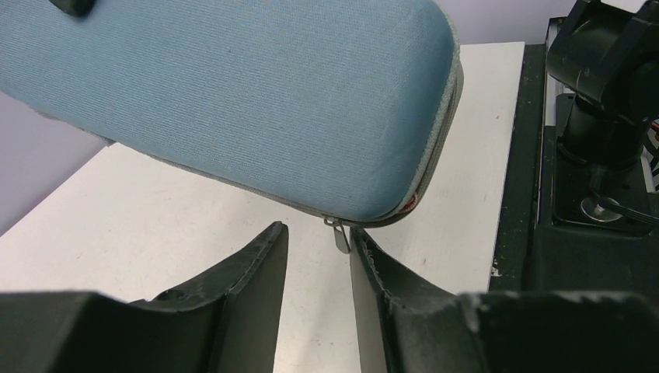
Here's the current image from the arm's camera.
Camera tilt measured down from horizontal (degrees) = 44°
